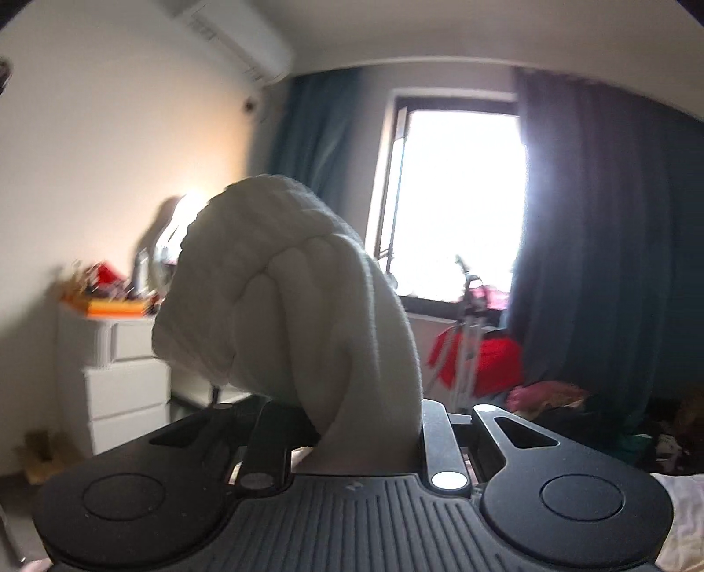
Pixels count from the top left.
Q1. How far back from the lens is the spot at (435, 156)? Measure in m.
A1. Approx. 1.83 metres

Q2. Roughly how much farther back than the white dresser near (123, 379) is the spot at (447, 319)? Measure in m.
A2. Approx. 0.80 metres

Q3. Tell me the distance from the viewpoint to the spot at (135, 237). Measure in m.
A3. Approx. 1.26 metres

Q4. How far off is the spot at (151, 297) from whoever took this picture? Measure in m.
A4. Approx. 1.12 metres

Q5. What's the distance from my viewpoint to the spot at (428, 238)? Measure in m.
A5. Approx. 1.87 metres

Q6. In the actual world, the white dresser near (123, 379) is how far from the spot at (435, 156)? Measure in m.
A6. Approx. 1.98 metres

